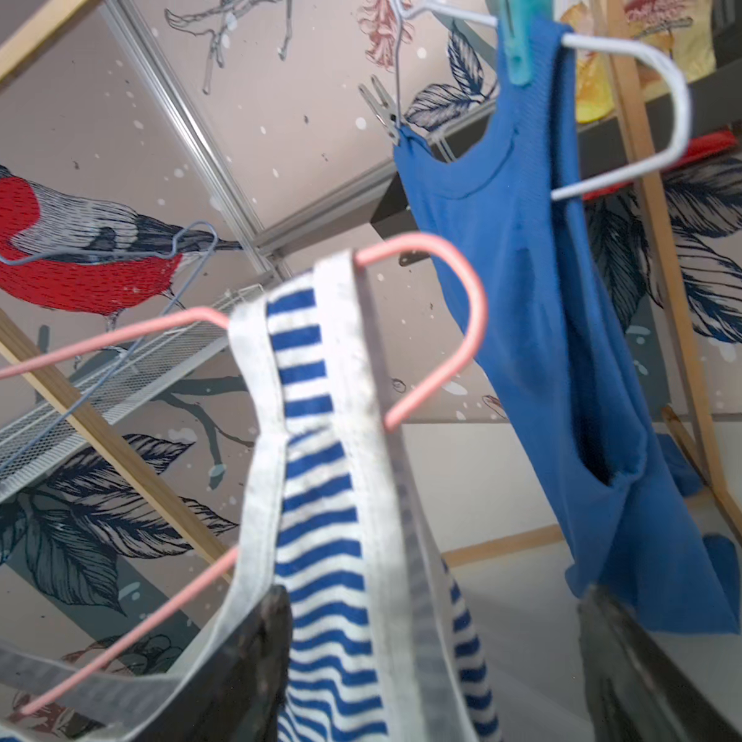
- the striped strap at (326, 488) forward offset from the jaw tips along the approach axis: 2.8 cm
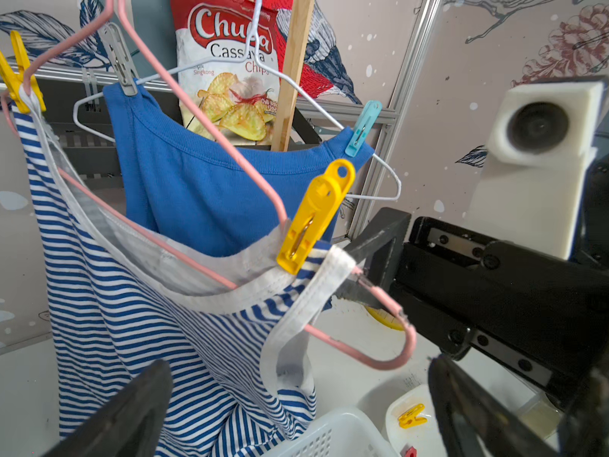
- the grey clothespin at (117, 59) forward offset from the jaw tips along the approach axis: 22.1 cm
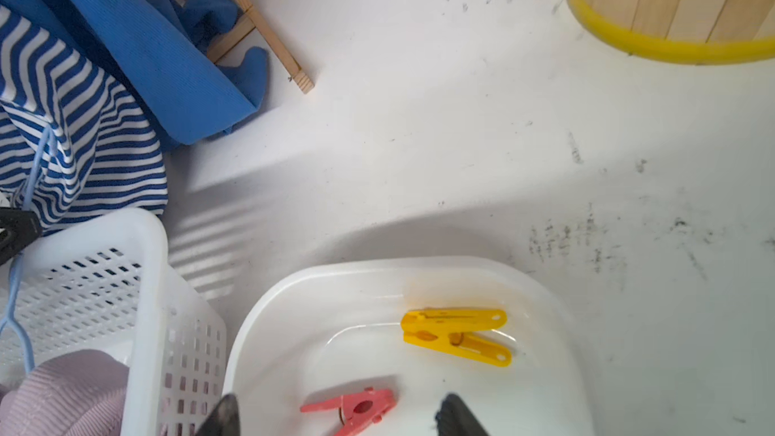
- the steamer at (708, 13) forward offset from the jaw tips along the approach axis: 15.4 cm
